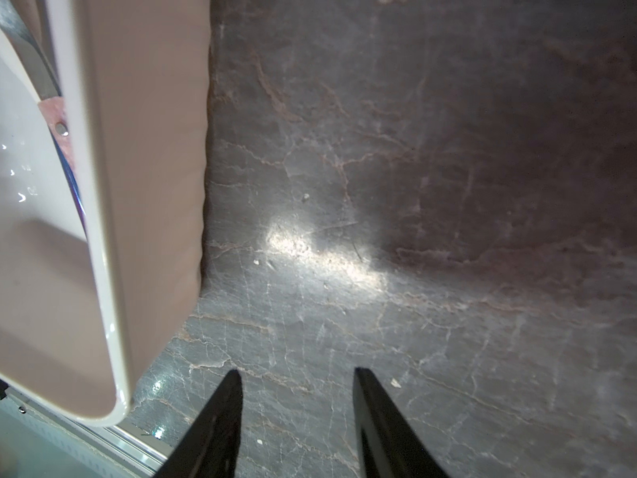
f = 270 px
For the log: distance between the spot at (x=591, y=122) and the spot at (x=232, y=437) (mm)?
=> 145
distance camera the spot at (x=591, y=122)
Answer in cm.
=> 8.9
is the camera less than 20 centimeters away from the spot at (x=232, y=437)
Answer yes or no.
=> yes
